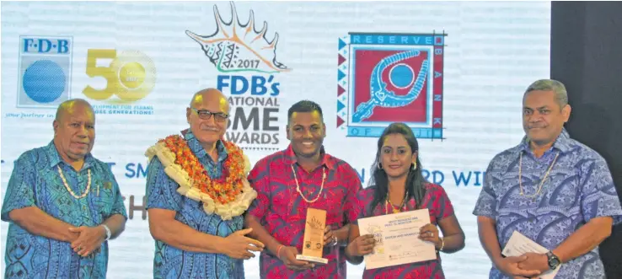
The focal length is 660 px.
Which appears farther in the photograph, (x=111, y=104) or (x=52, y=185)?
(x=111, y=104)

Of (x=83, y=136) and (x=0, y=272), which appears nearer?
(x=83, y=136)

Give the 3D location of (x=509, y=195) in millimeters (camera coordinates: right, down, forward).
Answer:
(1086, 309, 3584)

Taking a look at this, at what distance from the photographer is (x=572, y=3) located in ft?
15.9

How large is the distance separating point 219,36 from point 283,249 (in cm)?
217

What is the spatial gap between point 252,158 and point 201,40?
1019 mm

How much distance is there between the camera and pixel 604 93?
184 inches

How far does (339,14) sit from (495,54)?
1247mm

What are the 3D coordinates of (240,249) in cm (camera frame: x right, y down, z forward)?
(-37, 58, 345)

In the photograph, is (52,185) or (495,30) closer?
(52,185)

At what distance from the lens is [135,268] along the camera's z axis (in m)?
5.10

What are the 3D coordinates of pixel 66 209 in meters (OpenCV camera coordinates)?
(-1.35, 0.39, 3.62)

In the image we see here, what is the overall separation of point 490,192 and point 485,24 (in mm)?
1814

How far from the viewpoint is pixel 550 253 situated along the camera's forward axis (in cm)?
336

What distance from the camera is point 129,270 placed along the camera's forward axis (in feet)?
16.7

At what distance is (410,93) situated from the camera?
16.6 feet

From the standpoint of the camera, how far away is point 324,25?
16.8 ft

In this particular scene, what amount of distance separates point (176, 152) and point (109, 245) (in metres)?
1.97

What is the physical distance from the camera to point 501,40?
199 inches

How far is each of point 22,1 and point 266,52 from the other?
78.8 inches

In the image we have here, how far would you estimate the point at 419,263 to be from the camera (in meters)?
3.59
